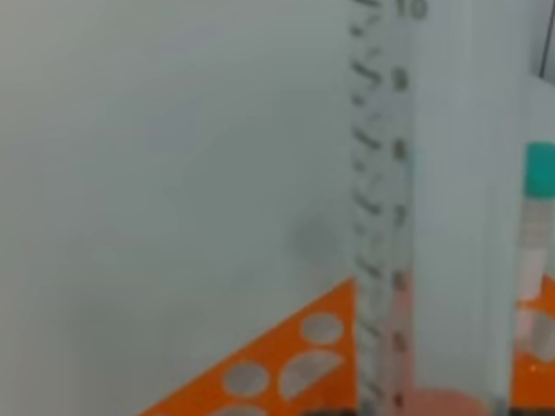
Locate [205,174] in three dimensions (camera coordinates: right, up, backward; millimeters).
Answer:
(-36, 17, -562)

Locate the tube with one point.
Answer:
[418, 223]

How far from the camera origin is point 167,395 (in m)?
0.455

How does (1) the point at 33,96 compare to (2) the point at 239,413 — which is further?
(1) the point at 33,96

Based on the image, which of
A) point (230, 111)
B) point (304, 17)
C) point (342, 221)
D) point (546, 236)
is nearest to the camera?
point (546, 236)

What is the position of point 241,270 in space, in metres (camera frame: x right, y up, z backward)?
(-0.016, -0.029, -0.509)

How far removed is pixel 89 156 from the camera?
0.571m

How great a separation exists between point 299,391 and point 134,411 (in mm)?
66

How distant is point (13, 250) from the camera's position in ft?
1.701

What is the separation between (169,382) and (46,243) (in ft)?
0.338

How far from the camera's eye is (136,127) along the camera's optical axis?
0.591 meters

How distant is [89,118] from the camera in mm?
595

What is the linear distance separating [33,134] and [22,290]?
11.2cm

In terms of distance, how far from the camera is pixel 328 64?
0.640 meters

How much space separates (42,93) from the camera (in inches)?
24.05

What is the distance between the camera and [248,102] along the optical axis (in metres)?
0.609

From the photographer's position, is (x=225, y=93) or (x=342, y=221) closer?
(x=342, y=221)

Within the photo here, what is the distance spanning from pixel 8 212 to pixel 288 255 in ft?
0.439
